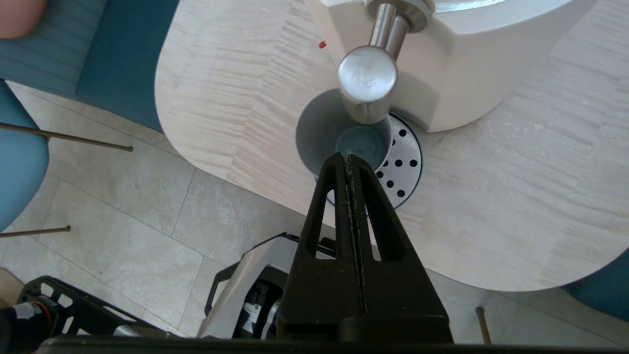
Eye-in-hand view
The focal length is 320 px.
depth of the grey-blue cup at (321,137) 26.1 cm.
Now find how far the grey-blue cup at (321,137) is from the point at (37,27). 97.8 cm.
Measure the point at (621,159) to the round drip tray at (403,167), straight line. 21.4 cm.
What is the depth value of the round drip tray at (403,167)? 32.8 cm.
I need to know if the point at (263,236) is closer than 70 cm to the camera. No.
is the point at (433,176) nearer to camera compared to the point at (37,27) Yes.
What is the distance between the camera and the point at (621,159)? 30.6 cm.
